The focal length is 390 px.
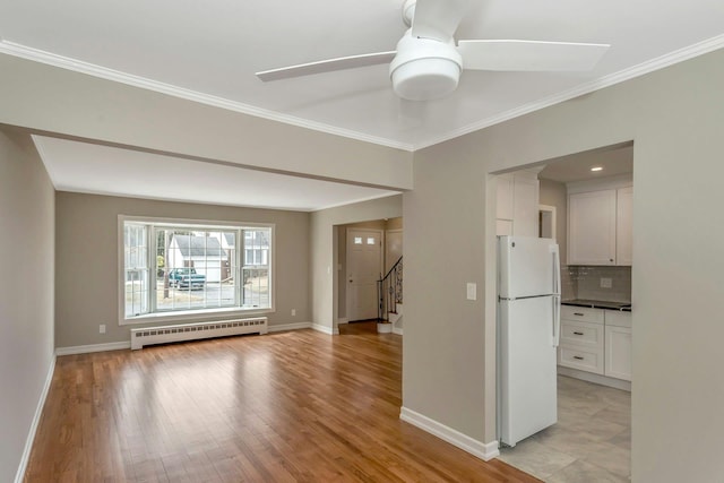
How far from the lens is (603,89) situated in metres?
2.23

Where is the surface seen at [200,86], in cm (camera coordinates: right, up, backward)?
(-95, 91, -227)

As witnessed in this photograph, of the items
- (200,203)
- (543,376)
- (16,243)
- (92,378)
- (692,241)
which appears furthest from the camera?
(200,203)

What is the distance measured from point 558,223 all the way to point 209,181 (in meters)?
4.51

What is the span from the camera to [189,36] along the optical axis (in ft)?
5.79

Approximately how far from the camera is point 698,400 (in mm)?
1861

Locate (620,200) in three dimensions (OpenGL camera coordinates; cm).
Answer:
(303, 48, -454)

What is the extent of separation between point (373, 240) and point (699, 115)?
7.15m

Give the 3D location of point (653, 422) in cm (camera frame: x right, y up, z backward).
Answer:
(151, -94, -200)

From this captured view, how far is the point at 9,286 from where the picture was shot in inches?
91.7

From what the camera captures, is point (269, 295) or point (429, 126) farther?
point (269, 295)

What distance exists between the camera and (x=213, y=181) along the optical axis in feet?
16.3

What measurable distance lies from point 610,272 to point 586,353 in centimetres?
110

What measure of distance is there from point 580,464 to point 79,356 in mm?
6302

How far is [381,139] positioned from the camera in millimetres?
3240

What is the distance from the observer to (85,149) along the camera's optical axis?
3561 millimetres

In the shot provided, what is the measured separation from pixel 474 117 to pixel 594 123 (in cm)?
78

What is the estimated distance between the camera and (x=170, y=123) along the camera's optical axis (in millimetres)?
2283

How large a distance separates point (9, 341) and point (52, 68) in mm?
1628

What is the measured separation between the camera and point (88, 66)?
6.61ft

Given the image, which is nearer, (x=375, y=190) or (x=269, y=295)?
(x=375, y=190)

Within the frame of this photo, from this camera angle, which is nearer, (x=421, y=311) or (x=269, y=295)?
(x=421, y=311)

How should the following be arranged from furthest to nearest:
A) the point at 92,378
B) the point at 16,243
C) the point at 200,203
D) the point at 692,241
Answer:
the point at 200,203, the point at 92,378, the point at 16,243, the point at 692,241
